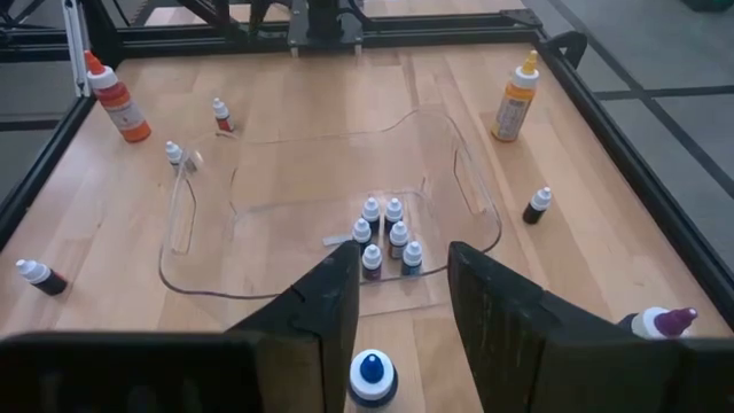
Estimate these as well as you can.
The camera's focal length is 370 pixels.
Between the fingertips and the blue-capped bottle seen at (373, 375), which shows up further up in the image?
In the image, the fingertips appear further up.
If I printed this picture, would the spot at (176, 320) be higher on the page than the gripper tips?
No.
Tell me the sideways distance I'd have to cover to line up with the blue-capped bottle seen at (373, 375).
0.008 m left or so.
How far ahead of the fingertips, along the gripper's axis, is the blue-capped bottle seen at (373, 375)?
0.081 m from the fingertips.
